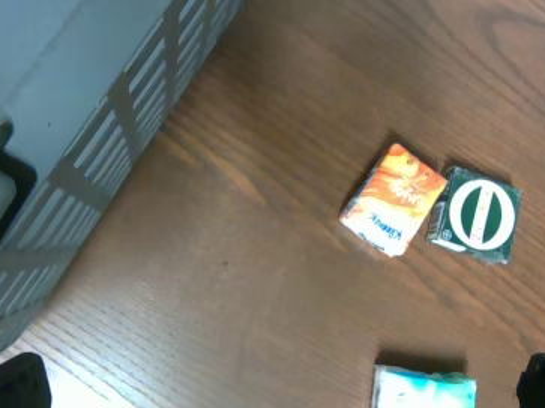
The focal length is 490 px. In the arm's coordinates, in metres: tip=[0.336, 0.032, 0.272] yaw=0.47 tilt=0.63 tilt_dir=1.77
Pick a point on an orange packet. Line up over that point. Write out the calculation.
Orange packet: pixel (388, 209)
Where the gripper would land: (207, 310)
Offset right in the image ≈ 0.132 m
Offset up in the image ≈ 0.078 m
Image right, in the arm's axes = (cos(yaw), sin(yaw)) = (cos(0.47), sin(0.47)) = (0.892, 0.453)
Image up, in the arm's axes = (-sin(yaw), cos(yaw)) = (-0.453, 0.892)
Move = offset right · image right + offset up · image up = 0.132 · (0.892, 0.453) + 0.078 · (-0.453, 0.892) = (0.082, 0.129) m
Target = tip + move = (0.336, 0.032) + (0.082, 0.129) = (0.418, 0.161) m
Distance to move = √(0.082² + 0.129²) = 0.153 m
Already lined up (within 0.02 m)? 0.153 ≥ 0.02, so no
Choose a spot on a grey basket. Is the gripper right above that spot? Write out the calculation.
Grey basket: pixel (144, 21)
Where the gripper would land: (207, 310)
Offset right in the image ≈ -0.036 m
Offset up in the image ≈ 0.116 m
Image right, in the arm's axes = (cos(yaw), sin(yaw)) = (cos(0.47), sin(0.47)) = (0.892, 0.453)
Image up, in the arm's axes = (-sin(yaw), cos(yaw)) = (-0.453, 0.892)
Move = offset right · image right + offset up · image up = -0.036 · (0.892, 0.453) + 0.116 · (-0.453, 0.892) = (-0.085, 0.087) m
Target = tip + move = (0.336, 0.032) + (-0.085, 0.087) = (0.251, 0.119) m
Distance to move = √((-0.085)² + 0.087²) = 0.122 m
Lined up (within 0.02 m)? 0.122 ≥ 0.02, so no
